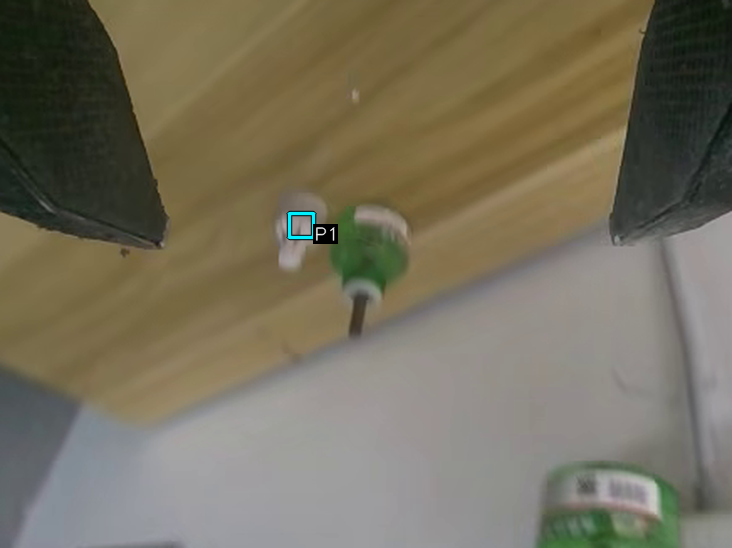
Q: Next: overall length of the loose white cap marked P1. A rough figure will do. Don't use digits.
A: Four centimetres
